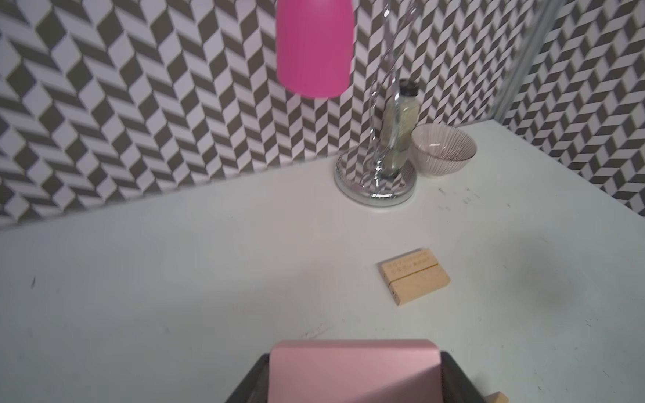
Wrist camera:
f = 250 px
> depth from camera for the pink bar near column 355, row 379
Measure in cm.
About 6.7cm from the camera.
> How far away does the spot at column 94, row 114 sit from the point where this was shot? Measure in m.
0.359m or so.
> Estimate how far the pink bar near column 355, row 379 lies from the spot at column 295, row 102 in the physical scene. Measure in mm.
It comes to 445mm.
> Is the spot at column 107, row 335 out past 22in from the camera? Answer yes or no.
no
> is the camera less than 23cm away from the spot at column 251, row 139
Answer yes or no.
no
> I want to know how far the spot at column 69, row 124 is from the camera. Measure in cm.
It's roughly 35.6cm from the lens.
